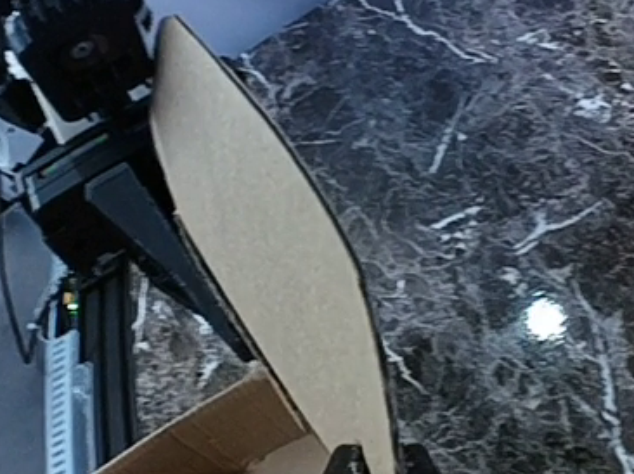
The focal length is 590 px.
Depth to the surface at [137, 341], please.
Somewhere near 54.6cm.

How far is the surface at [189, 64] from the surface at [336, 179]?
Roughly 39.2cm.

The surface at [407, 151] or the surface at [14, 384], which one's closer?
The surface at [407, 151] is the nearer one.

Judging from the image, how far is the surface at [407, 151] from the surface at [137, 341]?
About 30.8cm.

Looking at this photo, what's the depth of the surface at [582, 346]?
About 33.7cm.

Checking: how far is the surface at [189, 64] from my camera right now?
The camera is 14.3cm from the surface at [189, 64].

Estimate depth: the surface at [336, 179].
Its depth is about 53.2cm.

